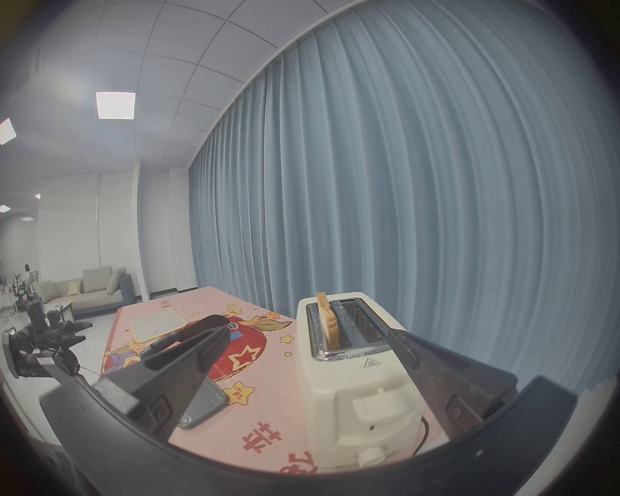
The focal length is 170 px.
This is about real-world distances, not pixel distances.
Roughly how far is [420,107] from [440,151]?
0.235 meters

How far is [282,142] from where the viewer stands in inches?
43.02

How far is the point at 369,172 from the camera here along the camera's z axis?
0.742 meters

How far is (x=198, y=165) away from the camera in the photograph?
2.644 m

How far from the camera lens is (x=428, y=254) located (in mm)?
616

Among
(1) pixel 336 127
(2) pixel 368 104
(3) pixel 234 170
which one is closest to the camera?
(2) pixel 368 104

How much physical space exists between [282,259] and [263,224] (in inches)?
12.65

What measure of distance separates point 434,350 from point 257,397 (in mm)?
315

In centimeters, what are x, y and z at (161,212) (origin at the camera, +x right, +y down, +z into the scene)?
(-335.1, -76.9, 298.1)

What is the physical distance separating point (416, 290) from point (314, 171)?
33.20 inches

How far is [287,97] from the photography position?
3.468 feet

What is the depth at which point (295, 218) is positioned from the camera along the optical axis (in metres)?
1.123

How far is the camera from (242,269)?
1.611 metres

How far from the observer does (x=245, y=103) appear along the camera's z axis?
56.97 inches

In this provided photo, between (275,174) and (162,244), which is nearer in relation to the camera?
(275,174)

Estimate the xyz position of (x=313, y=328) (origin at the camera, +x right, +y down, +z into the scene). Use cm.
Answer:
(0.4, 10.3, 20.1)

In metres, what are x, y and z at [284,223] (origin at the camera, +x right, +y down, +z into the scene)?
(-0.180, -0.161, 1.142)

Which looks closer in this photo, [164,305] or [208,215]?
[164,305]

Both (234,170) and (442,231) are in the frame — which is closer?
(442,231)

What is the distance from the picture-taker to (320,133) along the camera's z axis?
35.82 inches

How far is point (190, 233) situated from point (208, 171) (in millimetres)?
1845

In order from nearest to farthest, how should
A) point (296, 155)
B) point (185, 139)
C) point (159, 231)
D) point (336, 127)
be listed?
point (336, 127)
point (296, 155)
point (185, 139)
point (159, 231)

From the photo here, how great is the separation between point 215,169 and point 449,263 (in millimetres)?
2632
